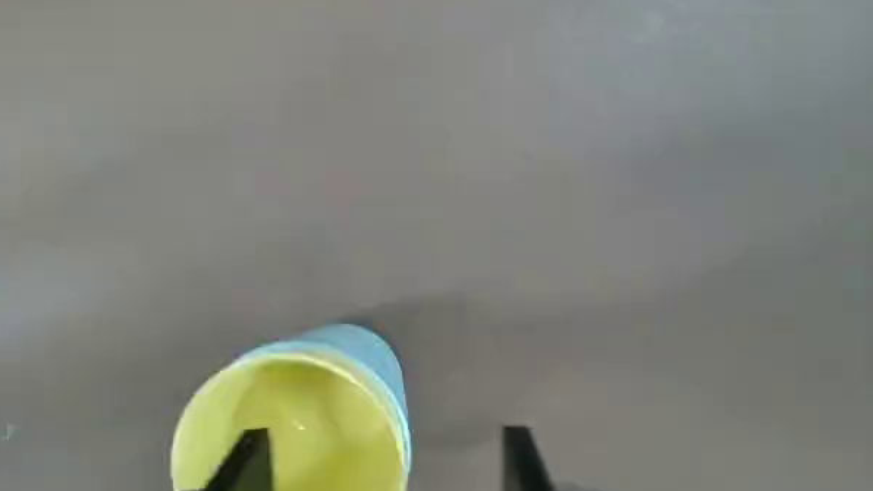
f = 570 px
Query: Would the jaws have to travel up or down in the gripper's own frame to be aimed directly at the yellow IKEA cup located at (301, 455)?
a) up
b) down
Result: b
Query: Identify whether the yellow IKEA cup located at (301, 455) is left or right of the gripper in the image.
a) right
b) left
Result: b
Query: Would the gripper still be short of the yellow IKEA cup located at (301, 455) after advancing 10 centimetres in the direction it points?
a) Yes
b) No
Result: b
